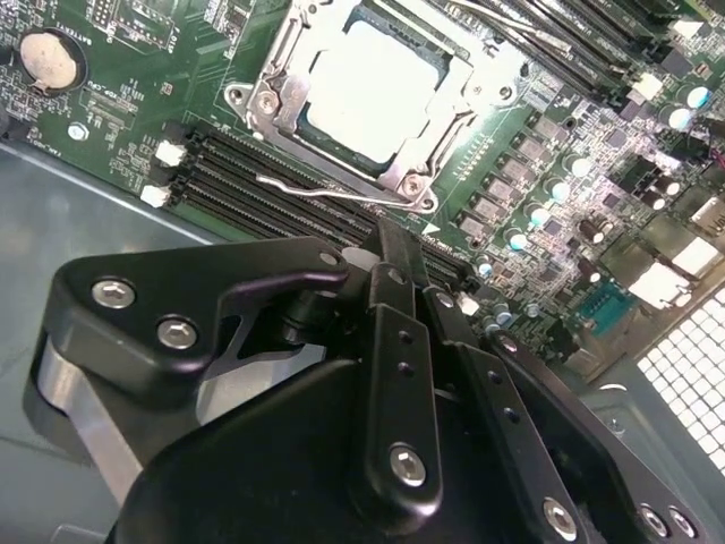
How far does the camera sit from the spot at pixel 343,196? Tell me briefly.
Approximately 206 mm.
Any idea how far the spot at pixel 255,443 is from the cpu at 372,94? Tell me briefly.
Just about 149 mm.
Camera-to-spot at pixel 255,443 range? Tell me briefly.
Its depth is about 64 mm.
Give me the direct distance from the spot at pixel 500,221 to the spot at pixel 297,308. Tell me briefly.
They're about 140 mm apart.
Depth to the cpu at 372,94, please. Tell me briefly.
It's 178 mm away.
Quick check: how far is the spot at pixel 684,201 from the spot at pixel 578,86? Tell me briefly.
About 78 mm apart.
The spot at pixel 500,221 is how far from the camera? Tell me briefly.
Approximately 215 mm.
